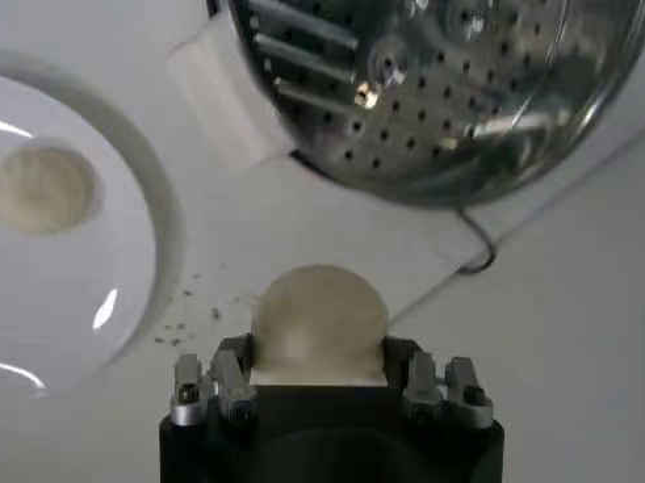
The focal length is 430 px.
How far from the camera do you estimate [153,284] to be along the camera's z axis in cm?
45.7

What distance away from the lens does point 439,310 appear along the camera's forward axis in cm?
59.0

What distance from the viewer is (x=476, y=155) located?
1.181ft

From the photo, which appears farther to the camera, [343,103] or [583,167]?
[583,167]

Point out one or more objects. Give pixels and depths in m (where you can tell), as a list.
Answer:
- perforated tray [449, 80]
- plate [57, 341]: 0.448 m
- baozi [318, 322]

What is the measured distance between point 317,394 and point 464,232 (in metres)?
0.46

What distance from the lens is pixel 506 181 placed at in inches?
12.65

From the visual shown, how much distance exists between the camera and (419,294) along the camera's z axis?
22.84 inches

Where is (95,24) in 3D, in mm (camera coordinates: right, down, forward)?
(-210, -201, 383)

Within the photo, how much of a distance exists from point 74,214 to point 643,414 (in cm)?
96.7

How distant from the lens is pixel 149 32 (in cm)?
39.8

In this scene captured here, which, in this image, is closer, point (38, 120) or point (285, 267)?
point (38, 120)

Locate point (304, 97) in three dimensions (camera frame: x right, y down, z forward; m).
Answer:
(-0.014, -0.105, 0.316)

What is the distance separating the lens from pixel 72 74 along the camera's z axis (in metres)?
0.39

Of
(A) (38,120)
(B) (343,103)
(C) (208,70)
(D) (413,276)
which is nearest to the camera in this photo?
(C) (208,70)

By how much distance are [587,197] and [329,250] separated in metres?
0.38

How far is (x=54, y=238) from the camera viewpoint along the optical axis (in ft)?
1.37

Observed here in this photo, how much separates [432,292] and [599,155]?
0.29 meters
